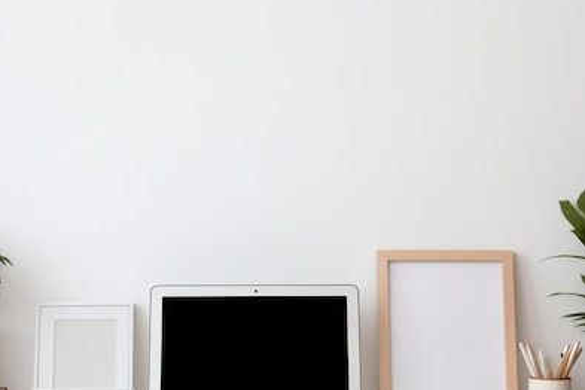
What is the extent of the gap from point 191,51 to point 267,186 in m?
0.37

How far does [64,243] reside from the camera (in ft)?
6.77

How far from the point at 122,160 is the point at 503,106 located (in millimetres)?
906

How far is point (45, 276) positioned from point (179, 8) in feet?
2.31

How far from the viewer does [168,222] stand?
6.81ft

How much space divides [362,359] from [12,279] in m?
0.84

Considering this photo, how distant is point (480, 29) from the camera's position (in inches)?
84.4

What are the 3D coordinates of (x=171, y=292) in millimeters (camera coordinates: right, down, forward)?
(-262, 212, 1920)

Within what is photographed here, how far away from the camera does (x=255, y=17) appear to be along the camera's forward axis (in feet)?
6.97

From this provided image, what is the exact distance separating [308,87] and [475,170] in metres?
0.44

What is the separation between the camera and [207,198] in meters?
2.08

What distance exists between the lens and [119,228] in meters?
2.07

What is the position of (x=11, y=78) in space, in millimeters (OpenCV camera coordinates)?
(-664, -276, 2094)

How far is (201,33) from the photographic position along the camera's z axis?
2.12 m

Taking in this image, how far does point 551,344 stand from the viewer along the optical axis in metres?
2.09

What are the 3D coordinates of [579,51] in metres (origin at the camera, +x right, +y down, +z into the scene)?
(0.68, -0.34, 2.15)

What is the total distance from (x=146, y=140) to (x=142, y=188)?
0.37 ft

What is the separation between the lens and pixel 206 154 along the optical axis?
6.86 feet
